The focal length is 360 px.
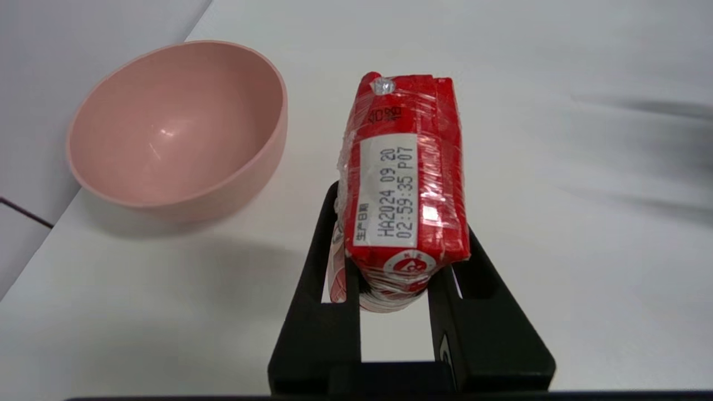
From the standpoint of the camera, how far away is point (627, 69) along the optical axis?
0.35 m

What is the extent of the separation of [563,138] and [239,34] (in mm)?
359

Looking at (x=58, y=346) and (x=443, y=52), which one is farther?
(x=443, y=52)

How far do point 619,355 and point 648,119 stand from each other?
0.704ft

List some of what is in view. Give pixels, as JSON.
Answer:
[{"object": "milk", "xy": [404, 183]}]

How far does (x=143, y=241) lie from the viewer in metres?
0.28

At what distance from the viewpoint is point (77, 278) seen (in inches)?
10.66

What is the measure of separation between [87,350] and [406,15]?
1.409 feet

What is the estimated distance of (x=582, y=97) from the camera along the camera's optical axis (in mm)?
333

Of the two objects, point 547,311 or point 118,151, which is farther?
point 118,151

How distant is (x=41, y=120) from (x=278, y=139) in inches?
11.06

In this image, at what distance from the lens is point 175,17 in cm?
43.6

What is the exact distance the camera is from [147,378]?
233mm

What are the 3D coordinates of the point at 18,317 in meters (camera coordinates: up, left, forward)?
(-0.081, 0.249, 0.258)

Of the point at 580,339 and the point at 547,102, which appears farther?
the point at 547,102

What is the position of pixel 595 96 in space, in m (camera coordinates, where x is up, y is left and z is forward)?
(0.102, -0.218, 0.333)

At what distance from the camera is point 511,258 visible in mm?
260

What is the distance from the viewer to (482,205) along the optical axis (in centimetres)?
28.3
